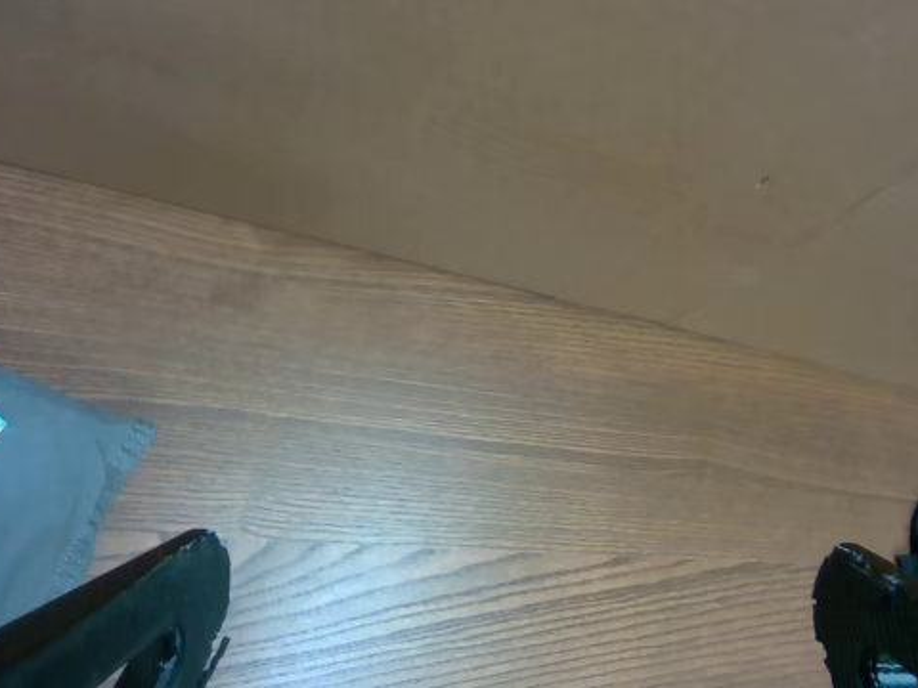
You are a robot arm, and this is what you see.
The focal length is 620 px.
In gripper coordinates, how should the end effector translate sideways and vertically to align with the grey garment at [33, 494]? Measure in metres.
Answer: The gripper should go 0.258 metres to the left and 0.139 metres down.
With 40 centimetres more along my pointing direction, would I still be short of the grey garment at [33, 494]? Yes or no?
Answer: no
